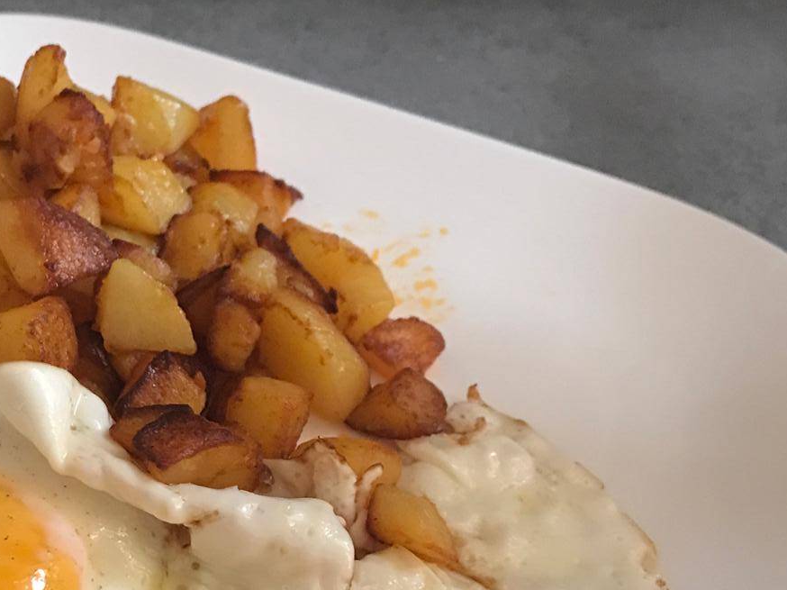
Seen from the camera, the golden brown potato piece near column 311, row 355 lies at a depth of 0.411 m.
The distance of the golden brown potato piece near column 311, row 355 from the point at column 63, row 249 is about 0.046 m.
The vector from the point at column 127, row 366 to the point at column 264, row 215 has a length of 0.049 m.
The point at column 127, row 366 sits 0.406 m from the camera.
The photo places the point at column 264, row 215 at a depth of 0.437 m.
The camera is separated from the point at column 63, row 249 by 0.406 m.
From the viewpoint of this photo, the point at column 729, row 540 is 0.392 m away.
